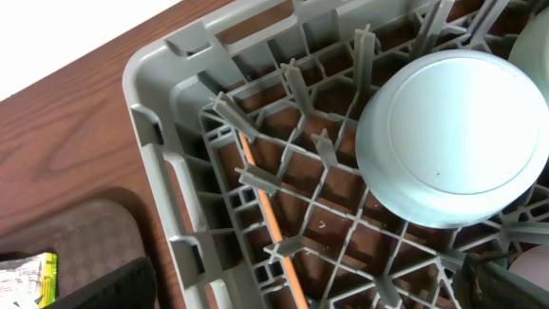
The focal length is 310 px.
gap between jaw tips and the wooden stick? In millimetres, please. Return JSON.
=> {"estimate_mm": 167}
